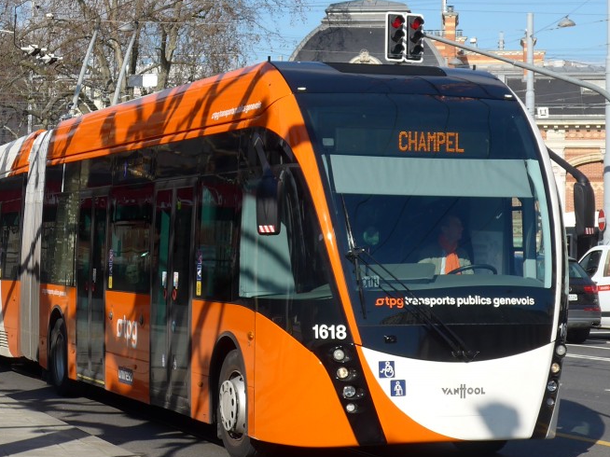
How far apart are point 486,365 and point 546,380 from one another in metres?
0.56

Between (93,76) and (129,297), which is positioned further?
(93,76)

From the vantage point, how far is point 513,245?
11156 millimetres

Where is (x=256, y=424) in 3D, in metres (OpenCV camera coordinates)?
(-0.37, 1.49, 11.08)

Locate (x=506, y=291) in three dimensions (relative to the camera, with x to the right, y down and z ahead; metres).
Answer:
(1.51, 0.47, 10.96)

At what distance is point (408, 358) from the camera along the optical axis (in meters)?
10.6

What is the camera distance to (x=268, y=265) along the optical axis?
11067mm

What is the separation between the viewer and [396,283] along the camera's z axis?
10666 millimetres

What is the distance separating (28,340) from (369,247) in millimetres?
9272

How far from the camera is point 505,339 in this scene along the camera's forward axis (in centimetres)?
1089

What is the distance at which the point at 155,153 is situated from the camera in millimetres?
14120

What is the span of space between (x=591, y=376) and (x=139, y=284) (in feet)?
28.9

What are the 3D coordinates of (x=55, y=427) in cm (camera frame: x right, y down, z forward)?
(-230, 184, 1335)

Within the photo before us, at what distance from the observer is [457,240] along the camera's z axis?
11.0 meters

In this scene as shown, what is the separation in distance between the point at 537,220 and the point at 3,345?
36.5 feet

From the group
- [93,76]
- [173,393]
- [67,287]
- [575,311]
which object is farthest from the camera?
[93,76]

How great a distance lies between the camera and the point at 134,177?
1469 centimetres

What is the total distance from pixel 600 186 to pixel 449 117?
5842 centimetres

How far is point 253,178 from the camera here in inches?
453

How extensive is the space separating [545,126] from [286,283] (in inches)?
2407

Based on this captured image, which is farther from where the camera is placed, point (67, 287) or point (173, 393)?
point (67, 287)

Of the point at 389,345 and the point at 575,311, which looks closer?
the point at 389,345

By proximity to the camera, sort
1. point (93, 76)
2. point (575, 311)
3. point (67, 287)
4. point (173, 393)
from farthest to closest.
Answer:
1. point (93, 76)
2. point (575, 311)
3. point (67, 287)
4. point (173, 393)
